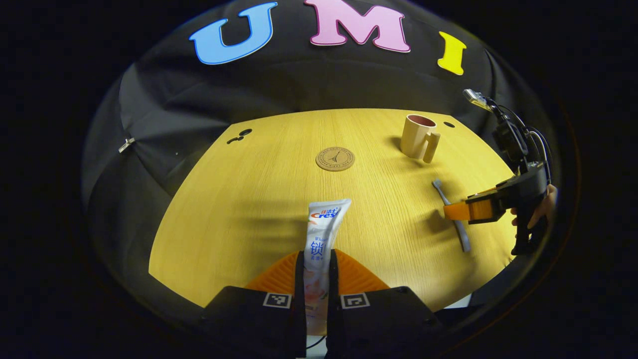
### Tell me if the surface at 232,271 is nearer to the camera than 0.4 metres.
Yes.

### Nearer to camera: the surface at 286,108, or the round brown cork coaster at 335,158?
The round brown cork coaster at 335,158.

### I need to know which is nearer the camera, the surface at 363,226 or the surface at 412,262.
The surface at 412,262.

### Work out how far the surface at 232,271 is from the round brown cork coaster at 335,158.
Roughly 0.334 metres.

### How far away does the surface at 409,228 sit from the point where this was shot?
Roughly 0.212 metres.

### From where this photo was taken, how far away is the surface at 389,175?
Roughly 0.304 metres.

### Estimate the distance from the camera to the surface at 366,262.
Roughly 0.189 metres.

